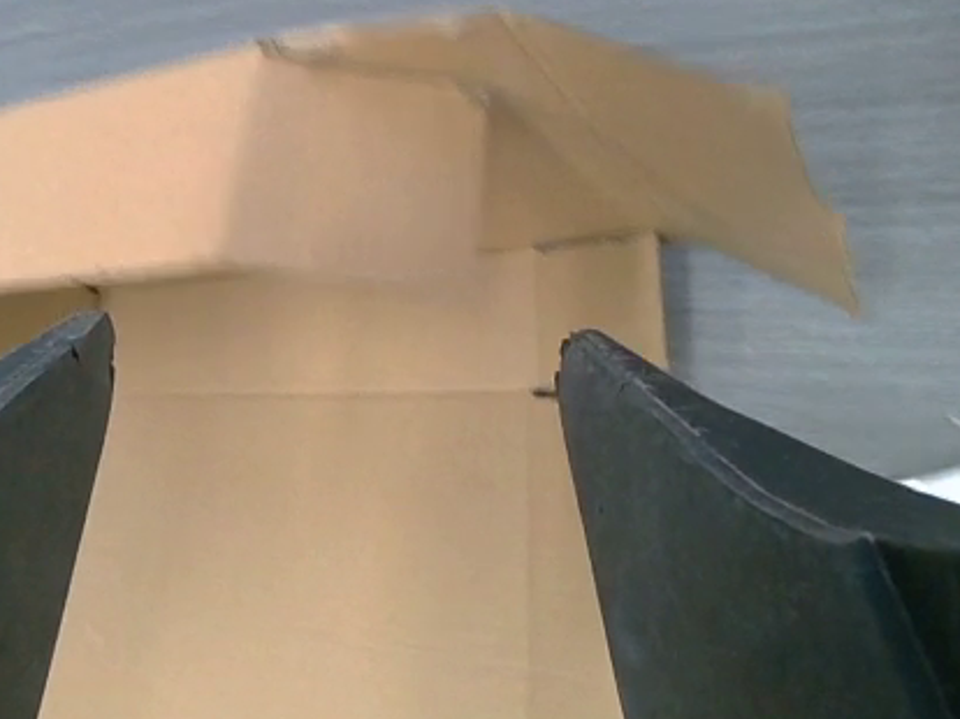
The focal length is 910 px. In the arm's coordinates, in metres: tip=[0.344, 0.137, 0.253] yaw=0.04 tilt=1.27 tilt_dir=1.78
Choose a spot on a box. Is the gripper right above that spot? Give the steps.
Box: at (342, 233)
Spot straight below the gripper: (644, 467)
Error right in the image ≈ -0.033 m
Error up in the image ≈ 0.044 m
Image right, in the arm's axes = (cos(yaw), sin(yaw)) = (cos(0.04), sin(0.04)) = (0.999, 0.040)
Image up, in the arm's axes = (-sin(yaw), cos(yaw)) = (-0.040, 0.999)
Move = error right × image right + error up × image up = -0.033 × (0.999, 0.040) + 0.044 × (-0.040, 0.999) = (-0.035, 0.043) m
New position = tip + move = (0.344, 0.137) + (-0.035, 0.043) = (0.309, 0.180) m
Distance to move = √((-0.035)² + 0.043²) = 0.055 m
Lined up (within 0.02 m)? 0.055 ≥ 0.02, so no
